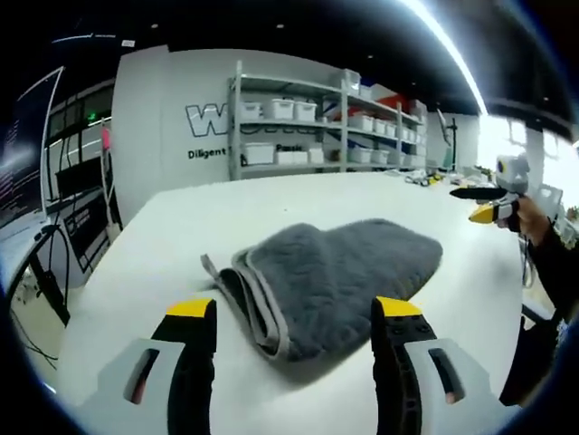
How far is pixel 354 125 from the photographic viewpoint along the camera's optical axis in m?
2.860

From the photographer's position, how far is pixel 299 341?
0.115 m

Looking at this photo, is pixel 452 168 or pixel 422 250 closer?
pixel 422 250

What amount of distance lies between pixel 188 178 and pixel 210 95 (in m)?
1.199

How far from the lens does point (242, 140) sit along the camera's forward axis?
252.8 centimetres

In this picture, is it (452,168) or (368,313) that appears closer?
(368,313)

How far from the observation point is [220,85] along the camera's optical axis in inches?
82.58

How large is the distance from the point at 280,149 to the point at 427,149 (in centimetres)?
421.3

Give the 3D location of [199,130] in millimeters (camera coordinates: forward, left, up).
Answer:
(2185, 1252, 1156)

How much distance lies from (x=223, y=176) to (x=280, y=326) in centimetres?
269.4

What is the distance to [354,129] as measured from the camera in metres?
2.619

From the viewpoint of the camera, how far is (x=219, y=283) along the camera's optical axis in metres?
0.228

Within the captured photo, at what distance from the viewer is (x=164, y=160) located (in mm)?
2040

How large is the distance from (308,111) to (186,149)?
1677 mm

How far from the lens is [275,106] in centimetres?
197.4

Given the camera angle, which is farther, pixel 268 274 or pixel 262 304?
pixel 268 274

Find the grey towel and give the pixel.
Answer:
(335, 276)

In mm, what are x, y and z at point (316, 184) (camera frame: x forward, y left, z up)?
(878, -108, 147)

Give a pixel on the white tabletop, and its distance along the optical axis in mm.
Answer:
[172,236], 369 mm
